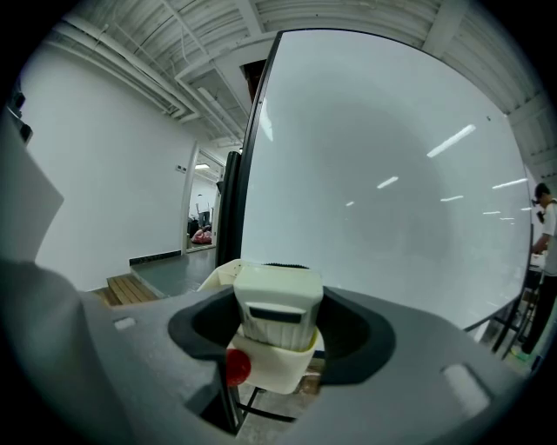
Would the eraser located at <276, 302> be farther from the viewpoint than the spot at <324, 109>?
no
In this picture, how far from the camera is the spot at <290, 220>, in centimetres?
~17.0 cm
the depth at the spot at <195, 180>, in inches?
~111.4 in
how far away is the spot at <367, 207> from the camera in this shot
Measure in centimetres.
~14.6 cm
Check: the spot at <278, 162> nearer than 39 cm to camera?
yes
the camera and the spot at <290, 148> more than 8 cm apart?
yes
